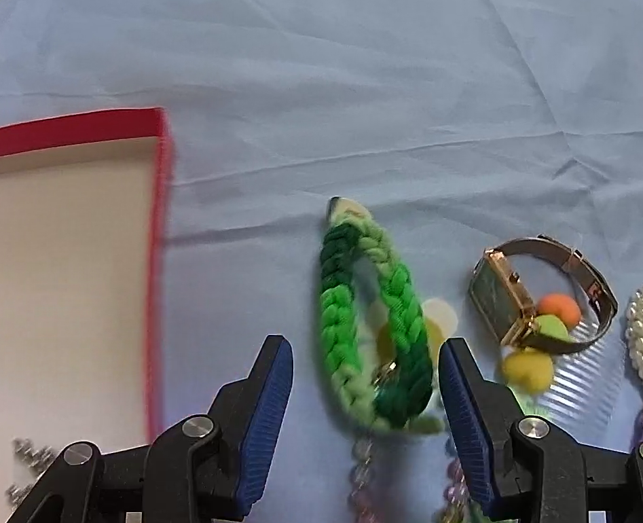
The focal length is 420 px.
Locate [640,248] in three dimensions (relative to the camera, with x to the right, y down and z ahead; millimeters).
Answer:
(167, -5, 174)

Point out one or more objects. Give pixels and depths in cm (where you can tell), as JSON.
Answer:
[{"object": "green braided bracelet", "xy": [375, 325]}, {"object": "red box", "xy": [154, 229], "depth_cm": 13.9}, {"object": "bead bracelet", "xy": [405, 515]}, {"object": "watch", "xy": [527, 295]}]

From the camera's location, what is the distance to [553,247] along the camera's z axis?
16.6cm

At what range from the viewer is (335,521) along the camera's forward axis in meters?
0.125

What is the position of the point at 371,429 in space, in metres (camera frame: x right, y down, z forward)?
(0.016, 0.059, 0.139)

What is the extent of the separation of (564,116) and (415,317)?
16.1 centimetres

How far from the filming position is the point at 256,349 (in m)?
0.149

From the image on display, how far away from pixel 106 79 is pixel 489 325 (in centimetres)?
22.6

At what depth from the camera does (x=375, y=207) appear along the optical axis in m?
0.173

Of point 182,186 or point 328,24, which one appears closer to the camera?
point 182,186

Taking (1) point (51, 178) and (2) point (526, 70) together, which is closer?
(1) point (51, 178)

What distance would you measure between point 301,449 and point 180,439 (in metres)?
0.070

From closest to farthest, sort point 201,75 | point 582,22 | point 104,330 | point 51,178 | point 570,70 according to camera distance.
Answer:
point 104,330
point 51,178
point 201,75
point 570,70
point 582,22

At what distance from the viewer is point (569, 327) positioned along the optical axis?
148 mm

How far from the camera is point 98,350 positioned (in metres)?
0.143

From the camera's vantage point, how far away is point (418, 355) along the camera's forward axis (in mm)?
134

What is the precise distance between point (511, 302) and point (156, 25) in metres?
0.240

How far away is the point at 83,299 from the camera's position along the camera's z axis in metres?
0.150
